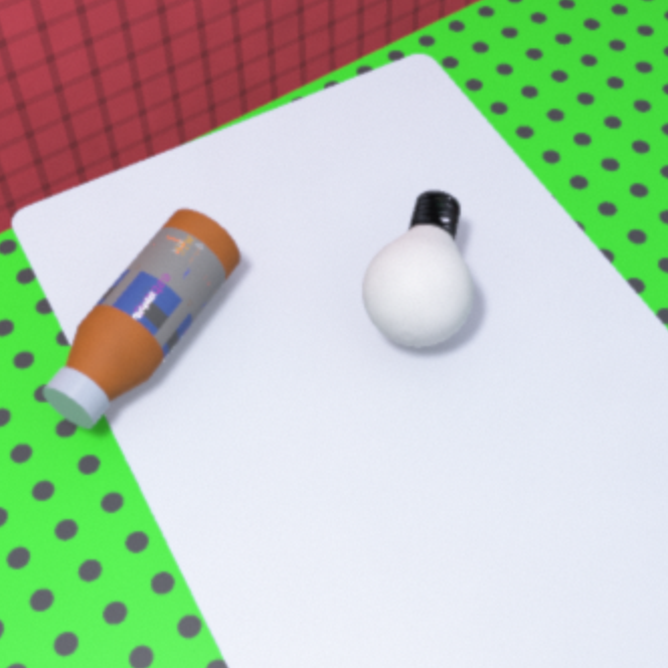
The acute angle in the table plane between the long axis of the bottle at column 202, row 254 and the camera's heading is 31°.
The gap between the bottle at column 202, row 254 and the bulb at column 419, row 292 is 6.9 cm.
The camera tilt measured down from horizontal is 56°.
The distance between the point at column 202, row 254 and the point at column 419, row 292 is 11.6 cm.
